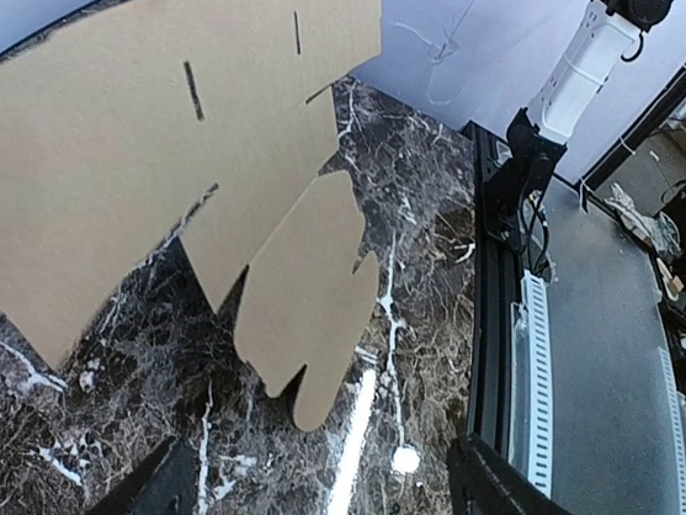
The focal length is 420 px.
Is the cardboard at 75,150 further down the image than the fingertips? No
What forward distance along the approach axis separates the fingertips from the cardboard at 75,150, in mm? 73 millimetres
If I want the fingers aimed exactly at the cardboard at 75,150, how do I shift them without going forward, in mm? Left by 90 millimetres; up by 60 millimetres
